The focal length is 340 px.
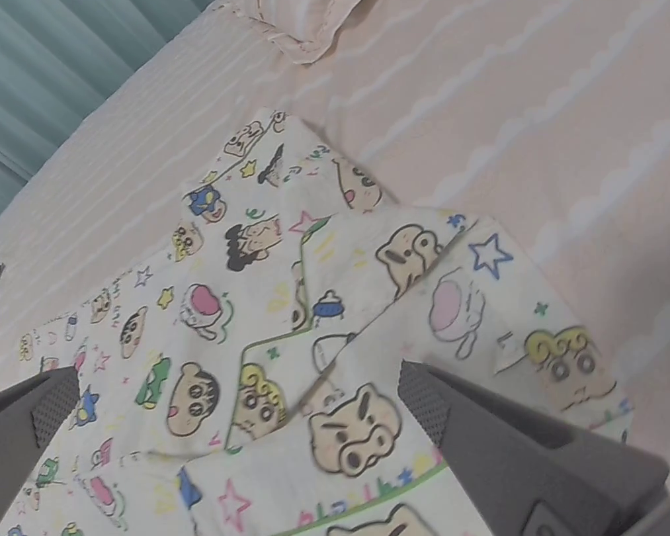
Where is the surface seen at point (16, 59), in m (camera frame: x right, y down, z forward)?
(-1.316, -0.864, 0.851)

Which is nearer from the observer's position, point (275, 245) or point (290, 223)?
point (290, 223)

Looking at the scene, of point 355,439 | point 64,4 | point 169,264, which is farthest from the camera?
point 64,4

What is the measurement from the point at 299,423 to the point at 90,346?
11.36 inches

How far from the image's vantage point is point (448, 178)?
24.2 cm

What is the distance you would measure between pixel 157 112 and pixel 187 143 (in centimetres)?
23.9

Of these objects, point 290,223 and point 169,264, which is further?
point 169,264

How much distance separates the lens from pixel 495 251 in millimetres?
202

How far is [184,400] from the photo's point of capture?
0.765ft

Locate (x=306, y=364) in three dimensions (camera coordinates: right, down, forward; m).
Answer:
(-0.015, 0.058, 0.209)

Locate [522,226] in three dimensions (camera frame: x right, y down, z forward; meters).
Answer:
(0.114, -0.021, 0.205)

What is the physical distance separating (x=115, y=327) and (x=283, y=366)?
0.747 ft

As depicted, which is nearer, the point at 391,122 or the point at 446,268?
the point at 446,268

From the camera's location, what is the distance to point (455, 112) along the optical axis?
26.2 cm

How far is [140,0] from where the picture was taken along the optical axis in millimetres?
969

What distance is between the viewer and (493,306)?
0.193 m

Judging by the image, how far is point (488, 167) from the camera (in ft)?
0.757

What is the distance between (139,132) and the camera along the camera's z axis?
58.4 centimetres

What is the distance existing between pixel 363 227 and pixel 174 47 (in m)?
0.997

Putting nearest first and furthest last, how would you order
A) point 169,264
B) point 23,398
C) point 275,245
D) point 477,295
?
point 23,398 < point 477,295 < point 275,245 < point 169,264

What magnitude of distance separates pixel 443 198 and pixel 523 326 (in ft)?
0.327

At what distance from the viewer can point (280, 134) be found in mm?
333

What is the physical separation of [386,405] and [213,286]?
16.9 cm
